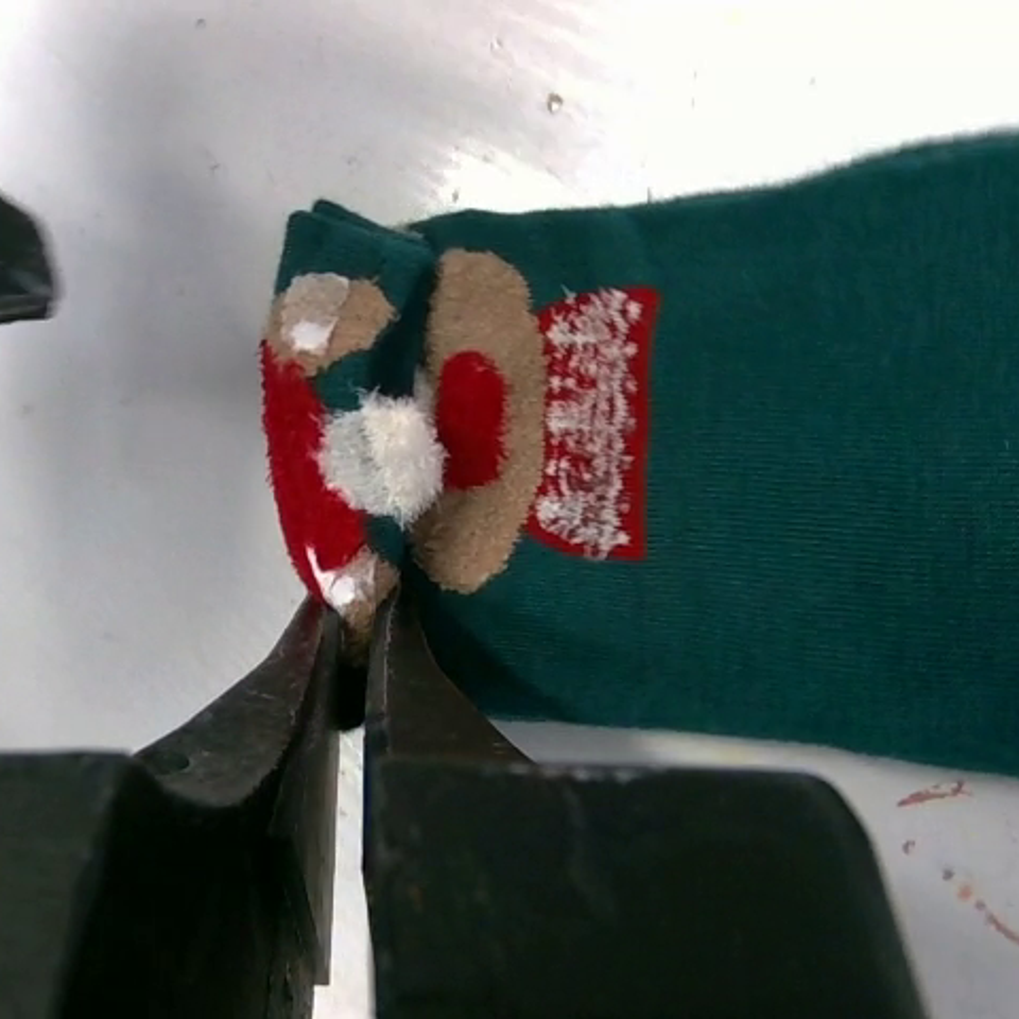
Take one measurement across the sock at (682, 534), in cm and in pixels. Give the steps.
Physical span ≈ 8.2 cm
Opposite edges: (682, 200), (682, 729)
Apparent span = 729 − 200 = 529 px
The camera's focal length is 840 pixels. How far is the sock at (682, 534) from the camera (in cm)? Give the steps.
Distance from the camera = focal length × physical span / apparent span = 840 × 8.2 / 529 = 13.0 cm
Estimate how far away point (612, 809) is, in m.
0.033
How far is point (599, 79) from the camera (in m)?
0.141
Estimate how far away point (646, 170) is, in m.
0.137
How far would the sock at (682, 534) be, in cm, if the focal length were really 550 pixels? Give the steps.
Distance from the camera = focal length × physical span / apparent span = 550 × 8.2 / 529 = 8.5 cm
